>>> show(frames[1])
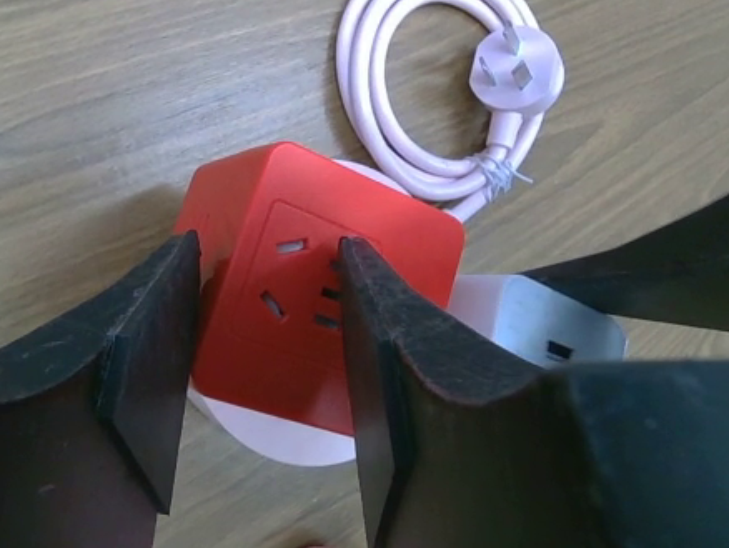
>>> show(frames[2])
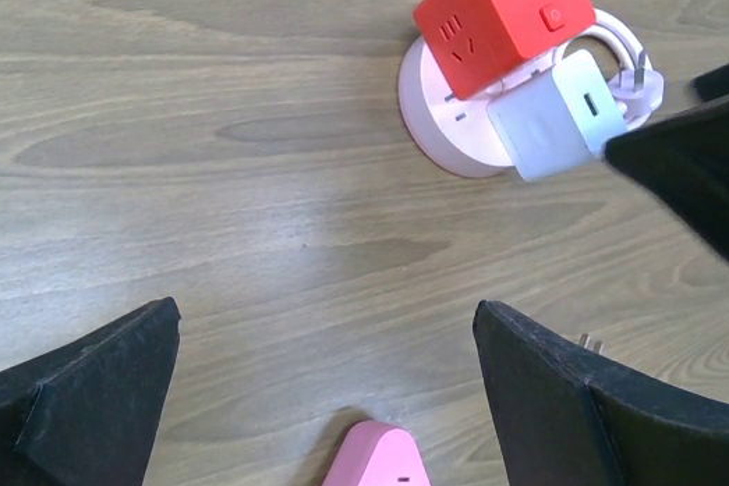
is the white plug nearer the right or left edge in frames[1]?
right
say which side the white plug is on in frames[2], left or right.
right
